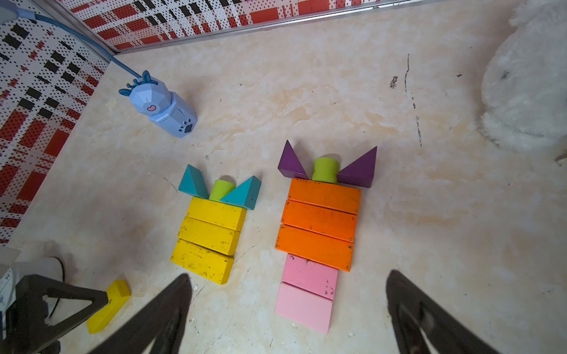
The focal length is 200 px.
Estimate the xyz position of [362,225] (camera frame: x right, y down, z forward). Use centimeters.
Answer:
(9.3, 5.7, 23.7)

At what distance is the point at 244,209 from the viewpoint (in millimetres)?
281

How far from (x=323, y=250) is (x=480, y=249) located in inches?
6.14

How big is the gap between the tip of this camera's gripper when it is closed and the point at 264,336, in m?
0.181

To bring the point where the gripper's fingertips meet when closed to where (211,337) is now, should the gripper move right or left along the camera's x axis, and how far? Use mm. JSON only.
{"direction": "left", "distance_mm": 90}

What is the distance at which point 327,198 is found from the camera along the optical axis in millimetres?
246

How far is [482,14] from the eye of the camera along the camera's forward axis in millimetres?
292

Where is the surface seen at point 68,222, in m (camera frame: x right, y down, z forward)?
(-0.423, 0.088, 0.387)

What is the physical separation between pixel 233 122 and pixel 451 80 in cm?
33.3

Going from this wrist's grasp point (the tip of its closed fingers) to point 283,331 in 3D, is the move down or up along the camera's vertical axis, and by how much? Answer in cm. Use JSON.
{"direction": "down", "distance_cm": 11.4}

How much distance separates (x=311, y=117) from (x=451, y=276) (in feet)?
0.807

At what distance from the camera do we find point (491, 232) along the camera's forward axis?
20.3cm

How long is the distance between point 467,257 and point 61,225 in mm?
655

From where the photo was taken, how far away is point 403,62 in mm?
300

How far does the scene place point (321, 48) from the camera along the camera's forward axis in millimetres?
358

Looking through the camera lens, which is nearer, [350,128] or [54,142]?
[350,128]

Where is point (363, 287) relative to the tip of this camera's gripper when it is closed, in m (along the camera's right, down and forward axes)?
(0.085, 0.064, 0.121)

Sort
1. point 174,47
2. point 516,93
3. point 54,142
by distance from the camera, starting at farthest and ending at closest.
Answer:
point 54,142
point 174,47
point 516,93

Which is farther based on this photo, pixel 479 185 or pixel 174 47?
pixel 174 47

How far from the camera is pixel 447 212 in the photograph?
219 millimetres

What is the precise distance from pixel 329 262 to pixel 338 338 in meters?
0.070

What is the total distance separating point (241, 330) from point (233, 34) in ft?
1.746

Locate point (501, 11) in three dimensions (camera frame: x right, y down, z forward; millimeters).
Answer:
(313, -219, 285)

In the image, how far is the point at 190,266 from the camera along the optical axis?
26.8 centimetres

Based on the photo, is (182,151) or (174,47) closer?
(182,151)

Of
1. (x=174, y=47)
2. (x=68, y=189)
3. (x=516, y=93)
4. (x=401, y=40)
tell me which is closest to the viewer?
(x=516, y=93)

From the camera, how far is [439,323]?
0.067 metres
